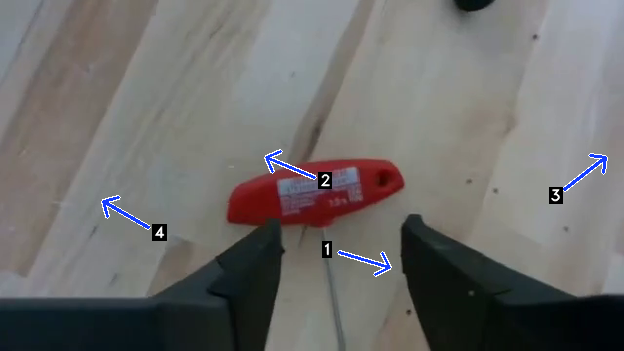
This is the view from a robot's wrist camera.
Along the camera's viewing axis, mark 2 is 14.2 centimeters out.
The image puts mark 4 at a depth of 12.9 centimeters.
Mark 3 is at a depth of 17.8 centimeters.
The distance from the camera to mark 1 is 15.2 centimeters.
